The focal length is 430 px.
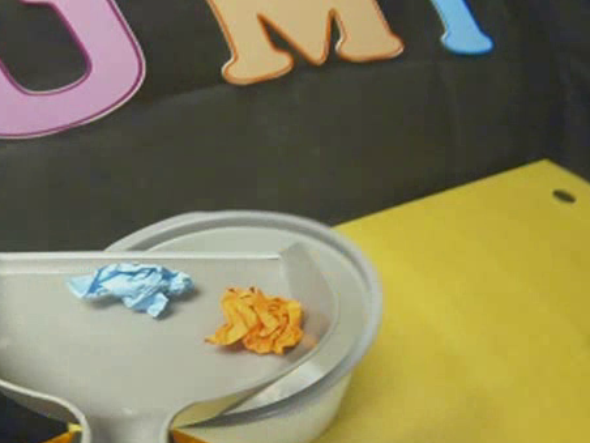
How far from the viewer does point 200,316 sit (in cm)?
18.5

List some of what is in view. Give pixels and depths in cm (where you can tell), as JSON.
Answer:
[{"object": "bin", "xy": [328, 386]}, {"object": "dustpan", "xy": [132, 335], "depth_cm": 16.5}]

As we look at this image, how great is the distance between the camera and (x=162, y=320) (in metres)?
0.176

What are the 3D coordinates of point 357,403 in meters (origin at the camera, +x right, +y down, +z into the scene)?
(0.088, 0.229, 0.448)

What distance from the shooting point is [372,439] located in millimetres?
404

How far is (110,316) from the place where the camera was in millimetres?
170

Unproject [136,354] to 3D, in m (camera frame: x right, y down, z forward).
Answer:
(-0.064, 0.063, 0.156)

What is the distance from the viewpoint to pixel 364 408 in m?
0.441

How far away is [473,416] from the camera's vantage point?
16.47 inches

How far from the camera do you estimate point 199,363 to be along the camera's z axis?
0.531ft

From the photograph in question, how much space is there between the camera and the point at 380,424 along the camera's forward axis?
421 mm
